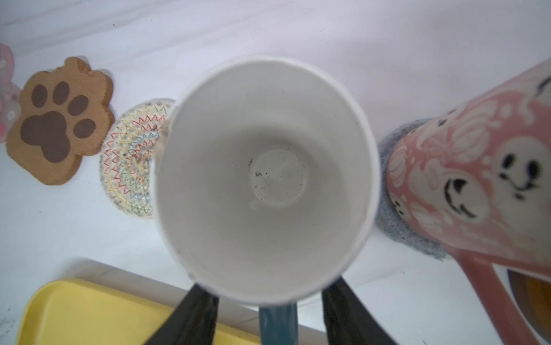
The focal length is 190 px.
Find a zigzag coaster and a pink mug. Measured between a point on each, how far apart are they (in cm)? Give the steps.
Zigzag coaster: pixel (131, 161), depth ≈ 18.6 cm
Pink mug: pixel (465, 179), depth ≈ 8.1 cm
Offset across the image ≈ 21.6 cm
Depth offset = 18.6 − 8.1 = 10.5 cm
Total distance = √(offset across the image² + depth offset²) = √(21.6² + 10.5²) = 24.0 cm
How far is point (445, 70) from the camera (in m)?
0.171
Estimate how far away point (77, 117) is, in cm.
19.9
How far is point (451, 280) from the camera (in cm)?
15.0
